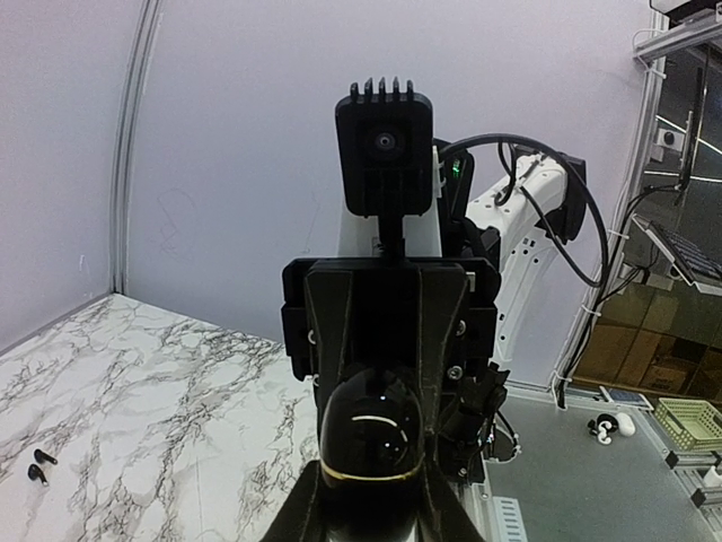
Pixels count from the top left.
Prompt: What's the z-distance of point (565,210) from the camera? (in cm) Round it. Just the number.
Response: 42

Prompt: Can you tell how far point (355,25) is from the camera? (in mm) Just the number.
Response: 583

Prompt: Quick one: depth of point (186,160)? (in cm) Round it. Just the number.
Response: 69

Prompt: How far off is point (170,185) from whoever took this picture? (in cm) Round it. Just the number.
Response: 71

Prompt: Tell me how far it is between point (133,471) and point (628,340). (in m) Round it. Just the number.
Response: 3.03

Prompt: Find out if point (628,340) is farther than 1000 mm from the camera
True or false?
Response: True.

